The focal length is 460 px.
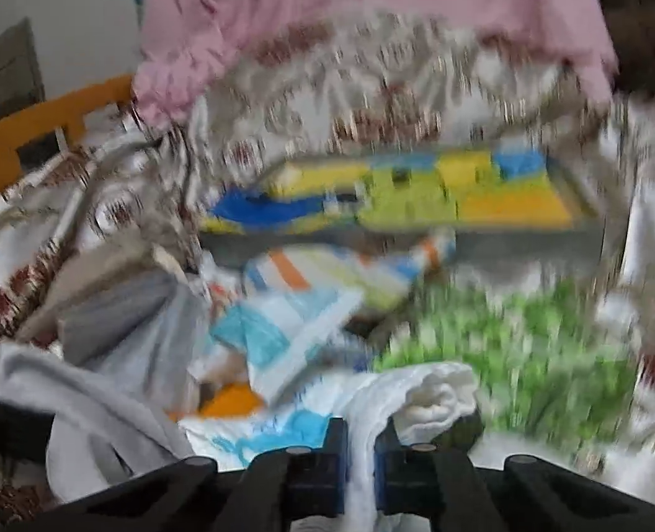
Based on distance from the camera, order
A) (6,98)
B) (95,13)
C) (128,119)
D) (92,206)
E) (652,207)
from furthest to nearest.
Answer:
(6,98) → (95,13) → (128,119) → (92,206) → (652,207)

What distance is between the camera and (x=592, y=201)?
1.187 feet

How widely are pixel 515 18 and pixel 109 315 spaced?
1.009 metres

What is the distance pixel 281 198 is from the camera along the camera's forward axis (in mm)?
552

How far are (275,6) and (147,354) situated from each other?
1.052 meters

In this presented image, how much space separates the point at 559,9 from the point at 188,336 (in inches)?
30.34

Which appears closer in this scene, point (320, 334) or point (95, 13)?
point (320, 334)

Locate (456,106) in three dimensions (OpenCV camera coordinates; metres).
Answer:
(0.178, -0.230, 0.612)

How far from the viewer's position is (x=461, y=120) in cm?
60.9

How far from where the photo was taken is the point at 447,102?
0.616 metres

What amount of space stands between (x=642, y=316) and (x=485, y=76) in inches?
18.62

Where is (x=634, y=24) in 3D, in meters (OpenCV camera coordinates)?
(0.498, -0.427, 0.568)

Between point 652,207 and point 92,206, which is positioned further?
point 92,206

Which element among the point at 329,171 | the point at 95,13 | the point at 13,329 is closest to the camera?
the point at 13,329

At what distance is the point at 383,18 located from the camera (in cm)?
73.5

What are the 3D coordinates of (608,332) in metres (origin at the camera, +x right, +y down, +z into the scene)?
(0.152, 0.033, 0.216)

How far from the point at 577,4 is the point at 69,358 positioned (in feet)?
2.785

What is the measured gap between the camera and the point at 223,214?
1.505ft

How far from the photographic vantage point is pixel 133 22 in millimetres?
1191

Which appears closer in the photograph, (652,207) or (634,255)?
(634,255)

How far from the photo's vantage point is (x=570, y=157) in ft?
1.835

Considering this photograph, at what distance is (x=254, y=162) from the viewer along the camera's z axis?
61.6cm

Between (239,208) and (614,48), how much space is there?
26.48 inches
